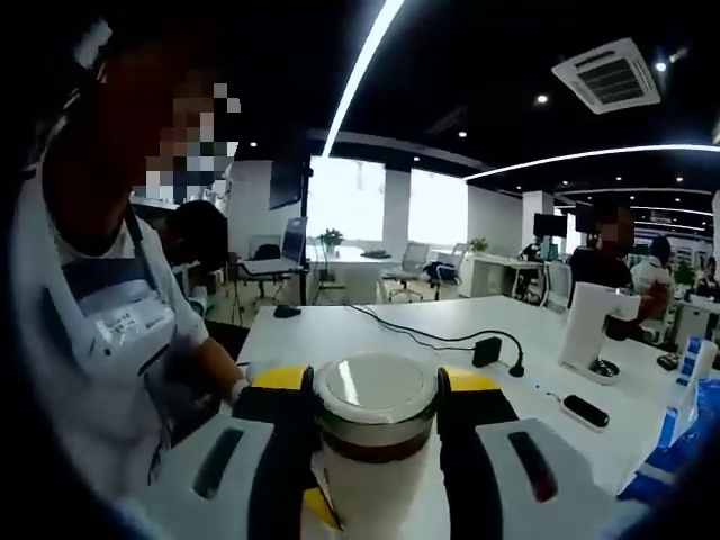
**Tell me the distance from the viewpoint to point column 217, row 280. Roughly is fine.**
I'd estimate 123in.

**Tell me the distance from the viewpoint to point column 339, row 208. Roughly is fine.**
I'd estimate 195in.

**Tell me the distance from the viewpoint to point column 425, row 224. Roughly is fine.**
I'd estimate 222in.

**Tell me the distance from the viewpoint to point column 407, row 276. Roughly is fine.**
I'd estimate 144in.

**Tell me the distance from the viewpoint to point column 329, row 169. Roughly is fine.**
I'd estimate 189in.

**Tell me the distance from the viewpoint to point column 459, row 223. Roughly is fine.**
I'd estimate 229in.

